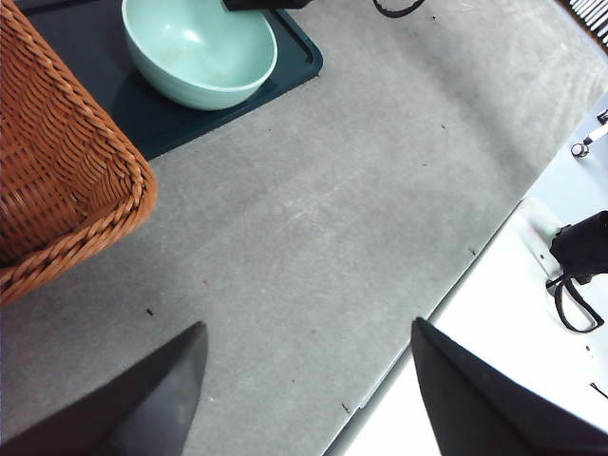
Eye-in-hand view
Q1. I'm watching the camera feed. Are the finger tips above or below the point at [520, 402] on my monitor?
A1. above

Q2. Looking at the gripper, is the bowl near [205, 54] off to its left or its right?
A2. left

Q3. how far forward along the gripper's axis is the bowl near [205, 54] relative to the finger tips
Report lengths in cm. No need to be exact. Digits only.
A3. 32

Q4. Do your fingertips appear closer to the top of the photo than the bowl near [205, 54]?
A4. no

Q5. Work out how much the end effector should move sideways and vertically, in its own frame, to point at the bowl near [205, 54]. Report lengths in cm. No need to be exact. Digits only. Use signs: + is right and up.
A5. [-10, 8]

